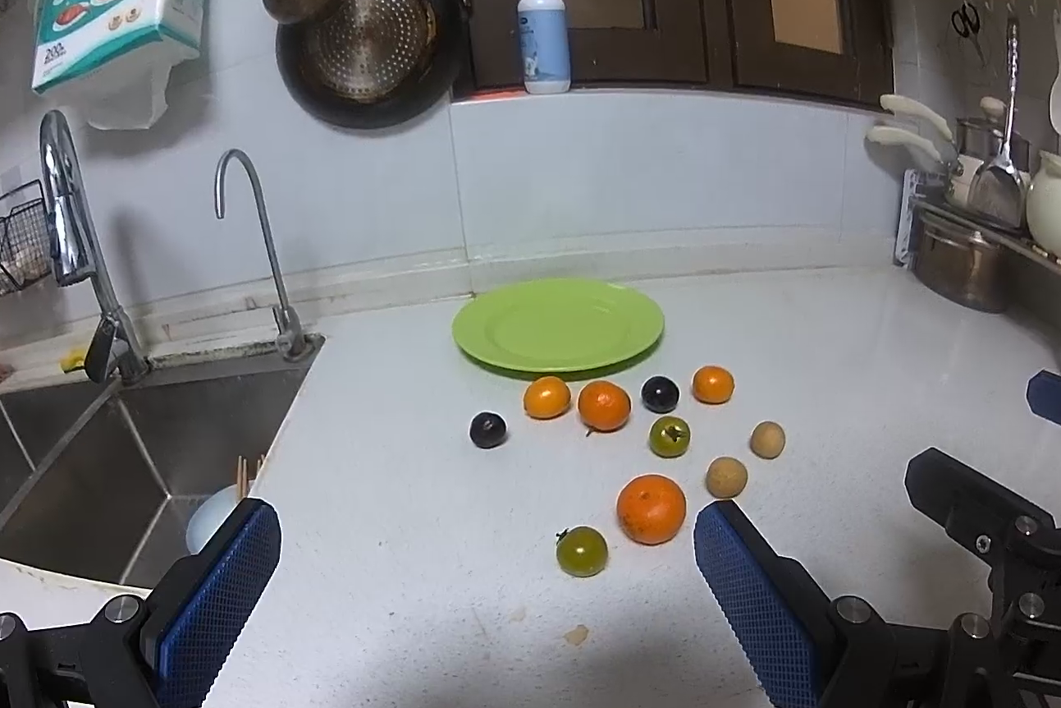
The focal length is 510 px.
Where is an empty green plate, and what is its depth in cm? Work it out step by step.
Position in the image: (557, 327)
Endpoints: (451, 331), (664, 325)
Span in the image = √((664 - 451)² + (331 - 325)²) = 213 px
True span ≈ 21.5 cm
Depth = focal length · true span / span in the image = 510 · 21.5 / 213 = 51.5 cm
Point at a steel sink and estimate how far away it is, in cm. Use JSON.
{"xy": [84, 460], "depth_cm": 48.1}
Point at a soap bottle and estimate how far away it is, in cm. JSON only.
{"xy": [545, 27], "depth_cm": 50.1}
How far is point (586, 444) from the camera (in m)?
0.363
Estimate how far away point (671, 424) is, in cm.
33.1
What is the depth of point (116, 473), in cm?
53.5
